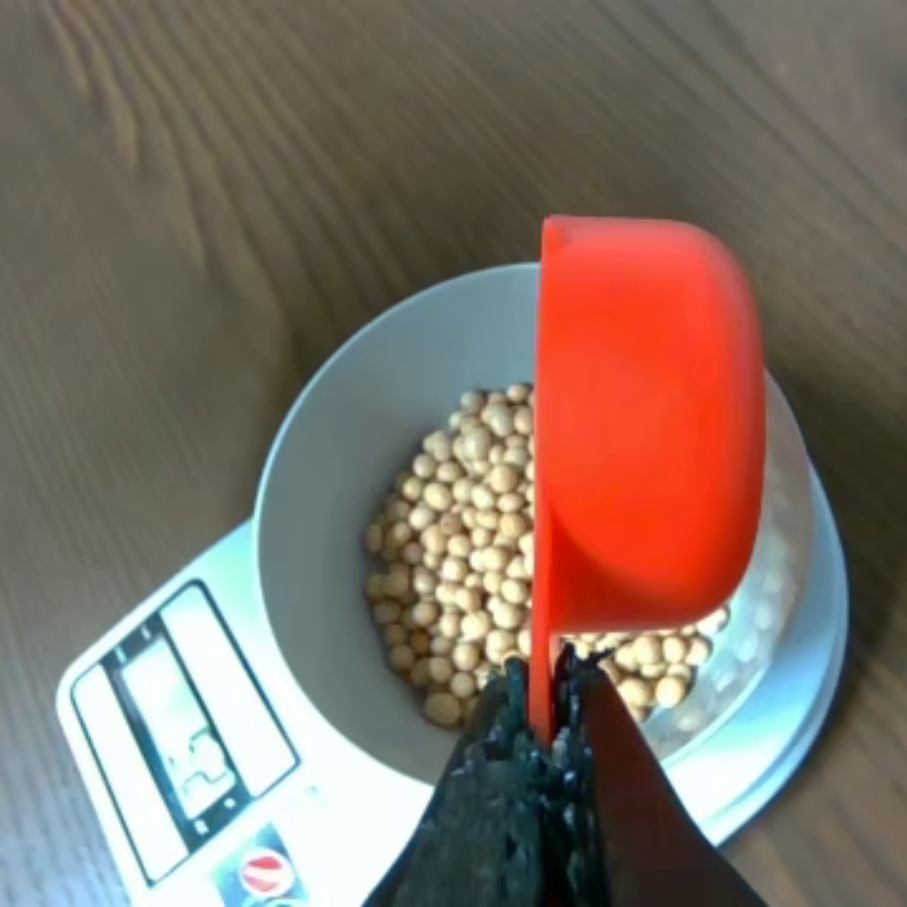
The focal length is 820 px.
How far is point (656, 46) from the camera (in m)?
0.33
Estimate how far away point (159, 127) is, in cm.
36.6
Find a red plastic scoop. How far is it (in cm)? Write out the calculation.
Pixel: (651, 406)
Opposite edges: (534, 477), (758, 482)
Apparent size = √((758 − 534)² + (482 − 477)²) = 224 px
True size ≈ 2.8 cm
Distance = focal length × true size ÷ apparent size = 820 × 2.8 ÷ 224 = 10.2 cm
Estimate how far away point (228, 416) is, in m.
0.30
